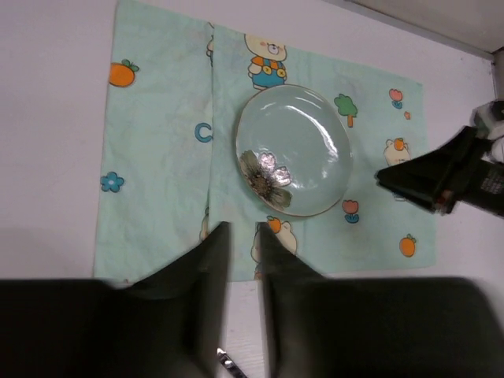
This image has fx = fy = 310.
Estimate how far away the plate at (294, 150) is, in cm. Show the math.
Physical size ≈ 20.3 cm
Opposite edges: (279, 85), (308, 217)
Size in pixels = √((308 - 279)² + (217 - 85)²) = 135 px
Depth = focal length · physical size / size in pixels = 310 · 20.3 / 135 = 46.6 cm
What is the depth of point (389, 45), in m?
0.593
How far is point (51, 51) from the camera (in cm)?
35.3
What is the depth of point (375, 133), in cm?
54.3
